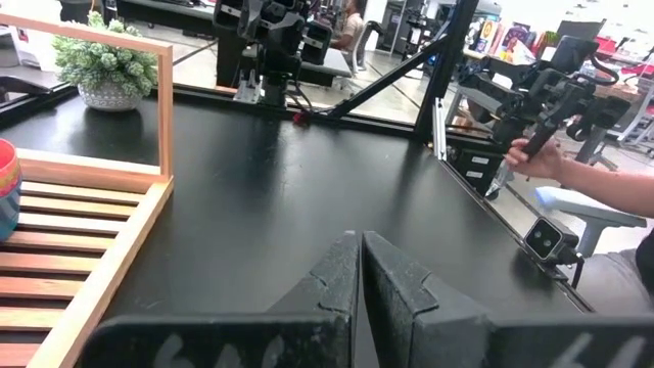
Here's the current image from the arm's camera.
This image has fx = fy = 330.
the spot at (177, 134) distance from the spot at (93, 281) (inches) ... 13.9
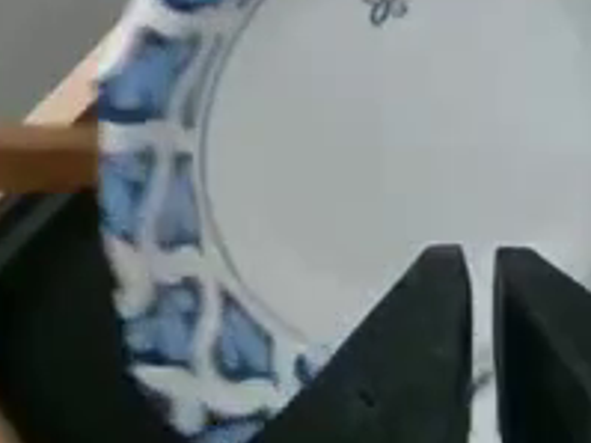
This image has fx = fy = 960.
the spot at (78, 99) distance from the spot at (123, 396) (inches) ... 4.1
